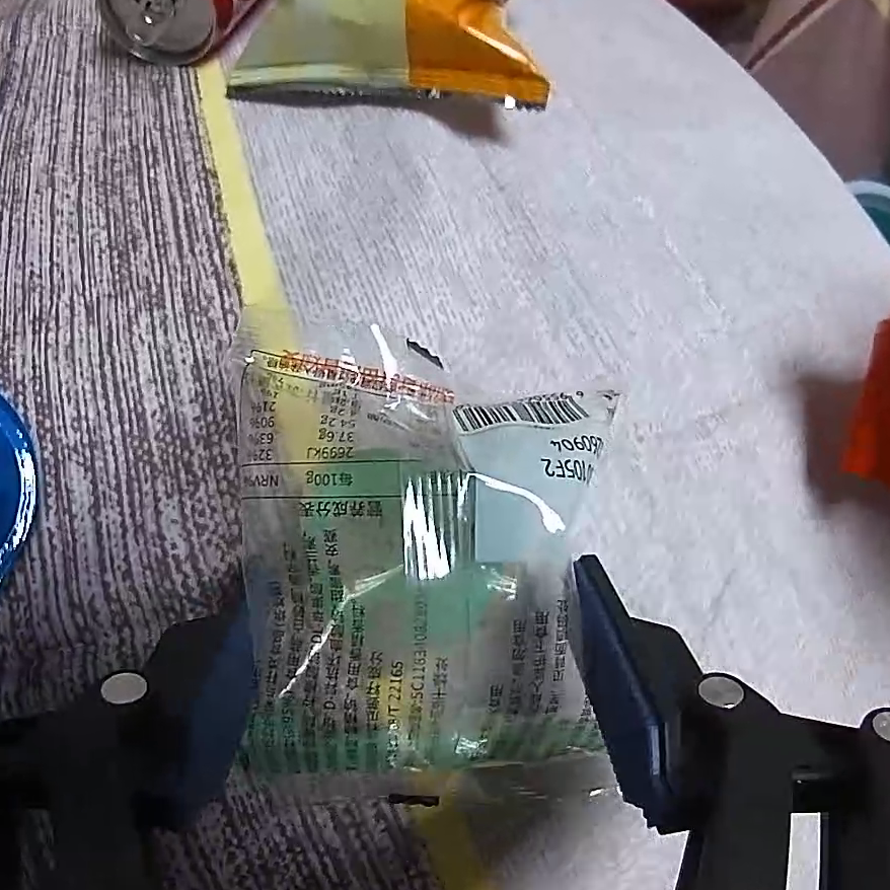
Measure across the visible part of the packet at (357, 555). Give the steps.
Physical size ~ 5.8 cm
Endpoints: (242, 550), (568, 565)
Size in the image = sqrt((568 - 242)**2 + (565 - 550)**2) = 326 px
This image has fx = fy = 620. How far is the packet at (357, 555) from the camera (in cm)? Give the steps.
Distance from the camera = focal length * physical size / size in the image = 620 * 5.8 / 326 = 11.0 cm
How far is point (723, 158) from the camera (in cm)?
21.1
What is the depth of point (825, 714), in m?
0.124
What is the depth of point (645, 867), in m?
0.106
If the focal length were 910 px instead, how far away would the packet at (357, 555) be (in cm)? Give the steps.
Distance from the camera = focal length * physical size / size in the image = 910 * 5.8 / 326 = 16.2 cm
